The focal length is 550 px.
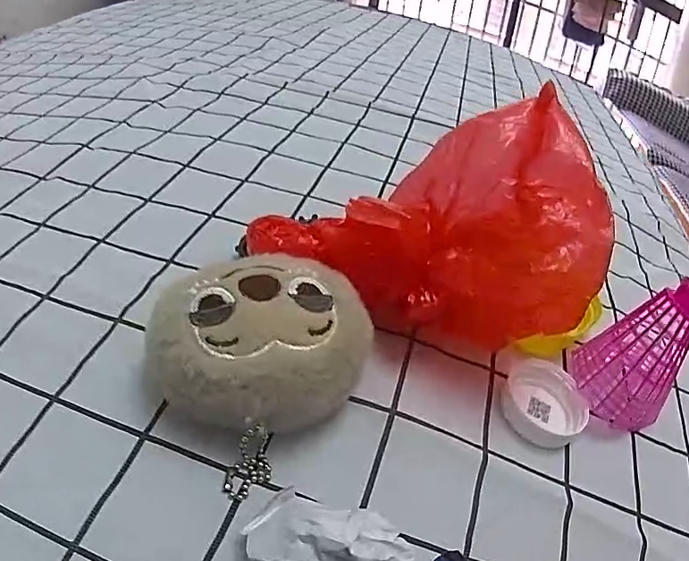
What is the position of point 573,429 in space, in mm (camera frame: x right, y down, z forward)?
(100, 57, 214)

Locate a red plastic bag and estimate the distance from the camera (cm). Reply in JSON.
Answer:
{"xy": [472, 233], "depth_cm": 20.0}

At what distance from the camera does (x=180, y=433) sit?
0.17 m

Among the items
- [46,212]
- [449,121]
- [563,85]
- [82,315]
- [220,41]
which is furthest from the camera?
[563,85]

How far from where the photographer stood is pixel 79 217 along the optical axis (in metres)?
0.27

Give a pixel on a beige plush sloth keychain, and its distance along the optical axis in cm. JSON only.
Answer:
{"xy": [257, 345], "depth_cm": 16.4}

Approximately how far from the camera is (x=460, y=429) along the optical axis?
20.4 centimetres

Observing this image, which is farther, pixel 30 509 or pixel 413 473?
pixel 413 473

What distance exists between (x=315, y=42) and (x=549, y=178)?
536mm

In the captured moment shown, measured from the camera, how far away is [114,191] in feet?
0.96

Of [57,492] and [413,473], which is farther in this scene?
[413,473]

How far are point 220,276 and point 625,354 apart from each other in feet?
0.56

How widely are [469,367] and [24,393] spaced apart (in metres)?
0.18

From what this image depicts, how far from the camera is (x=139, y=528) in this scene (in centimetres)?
14.4

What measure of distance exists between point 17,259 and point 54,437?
0.11 meters

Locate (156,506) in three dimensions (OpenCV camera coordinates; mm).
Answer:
(-57, 69, 151)

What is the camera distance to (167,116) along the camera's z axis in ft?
1.28

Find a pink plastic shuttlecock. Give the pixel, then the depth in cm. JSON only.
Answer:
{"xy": [637, 359], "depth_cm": 21.0}

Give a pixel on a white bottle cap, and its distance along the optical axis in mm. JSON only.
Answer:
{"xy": [545, 405], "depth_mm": 225}

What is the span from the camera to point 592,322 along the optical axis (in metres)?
0.27

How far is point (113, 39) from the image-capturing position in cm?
58.7
